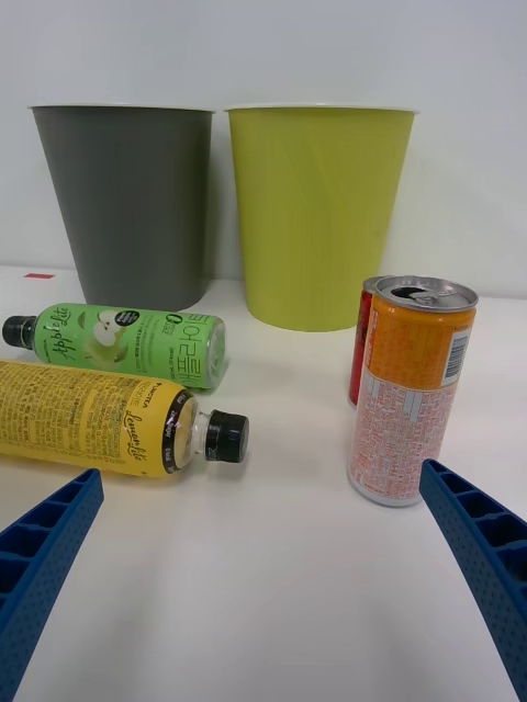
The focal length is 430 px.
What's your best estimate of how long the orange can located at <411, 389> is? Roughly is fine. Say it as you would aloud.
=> one hundred thirty-seven millimetres
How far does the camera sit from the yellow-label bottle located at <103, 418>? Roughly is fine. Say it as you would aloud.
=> two hundred fifty-five millimetres
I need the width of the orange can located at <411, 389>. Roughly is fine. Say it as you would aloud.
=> fifty-one millimetres
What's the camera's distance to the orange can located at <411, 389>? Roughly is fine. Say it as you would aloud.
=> two hundred twenty-four millimetres
